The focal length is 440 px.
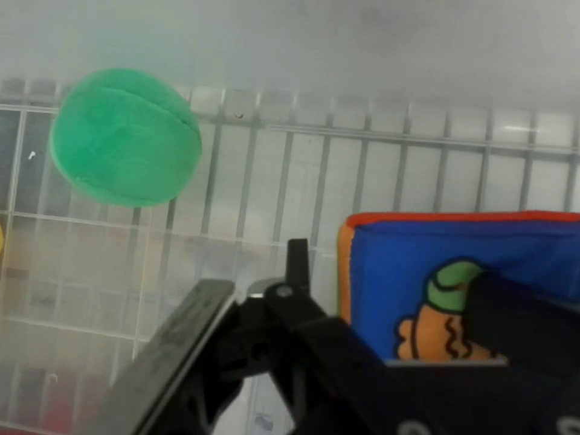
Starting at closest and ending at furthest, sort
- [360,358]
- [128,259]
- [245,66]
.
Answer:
[360,358] < [245,66] < [128,259]

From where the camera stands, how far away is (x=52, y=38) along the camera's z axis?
8.32 inches

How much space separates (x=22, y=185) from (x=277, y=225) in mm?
154

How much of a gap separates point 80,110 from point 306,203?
112 mm

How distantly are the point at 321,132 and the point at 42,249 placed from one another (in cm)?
17.4

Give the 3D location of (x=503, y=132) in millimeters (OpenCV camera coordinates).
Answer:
(106, -42, 214)

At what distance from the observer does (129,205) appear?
21.4 centimetres

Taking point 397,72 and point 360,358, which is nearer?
point 360,358

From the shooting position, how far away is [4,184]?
0.884ft

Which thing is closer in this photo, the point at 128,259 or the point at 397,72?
the point at 397,72

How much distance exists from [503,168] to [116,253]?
211mm

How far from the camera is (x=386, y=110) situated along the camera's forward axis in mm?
226

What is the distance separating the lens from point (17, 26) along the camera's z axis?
0.204 meters

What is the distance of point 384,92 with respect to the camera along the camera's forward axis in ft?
0.704

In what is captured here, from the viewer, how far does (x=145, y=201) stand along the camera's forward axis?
8.43 inches

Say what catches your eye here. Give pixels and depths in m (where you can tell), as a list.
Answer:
- green ball (125, 138): 0.194 m
- cube (394, 254)

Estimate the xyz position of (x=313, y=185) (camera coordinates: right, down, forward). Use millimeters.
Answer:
(12, -17, 233)

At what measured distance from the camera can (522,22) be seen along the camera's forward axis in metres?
0.146
